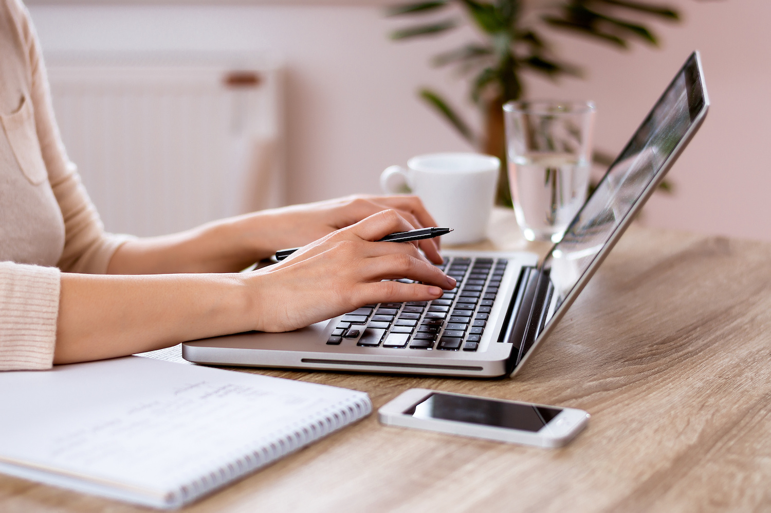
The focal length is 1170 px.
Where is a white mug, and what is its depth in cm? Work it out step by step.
Pixel: (450, 190)
Endpoints: (389, 166), (491, 208)
Size in the image = sqrt((491 - 389)^2 + (208 - 166)^2) = 110 px
Physical size ≈ 10.4 cm
Distance from the camera = focal length * physical size / size in the image = 1170 * 10.4 / 110 = 110.6 cm
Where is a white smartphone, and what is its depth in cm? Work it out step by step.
Pixel: (484, 417)
Endpoints: (381, 408), (584, 426)
Size in the image = sqrt((584 - 381)^2 + (426 - 408)^2) = 204 px
Physical size ≈ 12.1 cm
Distance from the camera = focal length * physical size / size in the image = 1170 * 12.1 / 204 = 69.4 cm
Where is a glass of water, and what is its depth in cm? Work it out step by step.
Pixel: (548, 163)
Endpoints: (544, 239), (551, 102)
Size in the image = sqrt((551 - 544)^2 + (239 - 102)^2) = 137 px
Physical size ≈ 13.0 cm
Distance from the camera = focal length * physical size / size in the image = 1170 * 13.0 / 137 = 111.0 cm
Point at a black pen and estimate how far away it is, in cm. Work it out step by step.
Pixel: (386, 239)
Endpoints: (275, 255), (451, 229)
Size in the image = sqrt((451 - 275)^2 + (255 - 229)^2) = 178 px
Physical size ≈ 12.6 cm
Distance from the camera = focal length * physical size / size in the image = 1170 * 12.6 / 178 = 82.8 cm
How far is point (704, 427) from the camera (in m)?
0.690
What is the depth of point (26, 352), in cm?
74.6
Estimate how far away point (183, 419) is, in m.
0.669
